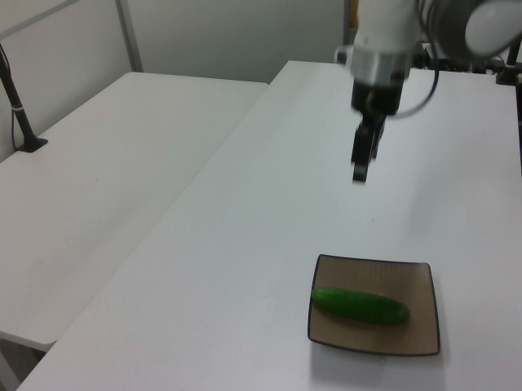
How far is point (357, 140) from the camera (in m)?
0.756
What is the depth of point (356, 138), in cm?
75.6
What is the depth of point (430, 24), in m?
0.669
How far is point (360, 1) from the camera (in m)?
0.698
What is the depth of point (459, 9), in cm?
60.8
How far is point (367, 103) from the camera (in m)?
0.755
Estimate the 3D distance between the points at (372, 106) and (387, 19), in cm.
12.9
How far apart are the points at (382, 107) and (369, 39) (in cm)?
10.4
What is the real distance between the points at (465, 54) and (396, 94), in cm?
13.4
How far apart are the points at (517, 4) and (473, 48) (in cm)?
6.9
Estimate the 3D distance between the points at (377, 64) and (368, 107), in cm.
7.0
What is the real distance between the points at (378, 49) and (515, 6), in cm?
17.5
